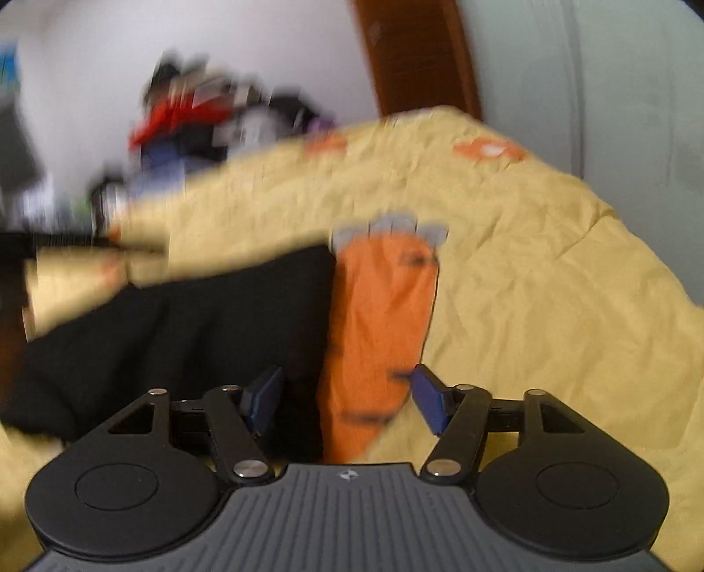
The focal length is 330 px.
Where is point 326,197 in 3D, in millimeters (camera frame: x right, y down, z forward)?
(-26, -110, 354)

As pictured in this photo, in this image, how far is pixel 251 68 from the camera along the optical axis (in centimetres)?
190.6

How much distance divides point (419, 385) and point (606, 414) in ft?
0.288

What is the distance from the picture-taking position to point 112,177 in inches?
86.79

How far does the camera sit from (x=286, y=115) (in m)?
1.913

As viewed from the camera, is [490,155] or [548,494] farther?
[490,155]

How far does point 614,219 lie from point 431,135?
0.312 meters

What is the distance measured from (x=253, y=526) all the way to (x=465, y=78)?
5.017ft

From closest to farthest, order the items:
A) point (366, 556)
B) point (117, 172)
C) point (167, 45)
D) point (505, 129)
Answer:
point (366, 556), point (505, 129), point (167, 45), point (117, 172)

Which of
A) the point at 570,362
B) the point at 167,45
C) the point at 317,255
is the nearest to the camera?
the point at 570,362

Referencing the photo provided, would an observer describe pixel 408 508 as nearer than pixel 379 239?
Yes

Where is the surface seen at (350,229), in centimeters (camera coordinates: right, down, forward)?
(0.1, -5.9, 28.3)

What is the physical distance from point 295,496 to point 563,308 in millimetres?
166

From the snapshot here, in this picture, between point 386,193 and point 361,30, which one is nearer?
point 386,193

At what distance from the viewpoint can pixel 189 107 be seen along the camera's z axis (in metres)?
1.534

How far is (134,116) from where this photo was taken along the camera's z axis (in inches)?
78.06

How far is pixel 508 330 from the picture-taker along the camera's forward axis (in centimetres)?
15.6

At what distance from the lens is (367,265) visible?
0.778 feet

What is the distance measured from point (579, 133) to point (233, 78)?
208.5cm

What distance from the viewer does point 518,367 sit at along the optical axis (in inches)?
5.45

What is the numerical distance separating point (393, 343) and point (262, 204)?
29.7 centimetres

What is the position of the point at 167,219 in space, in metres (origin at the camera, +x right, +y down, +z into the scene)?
(-0.316, -0.133, 0.499)

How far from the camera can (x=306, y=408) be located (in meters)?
0.151
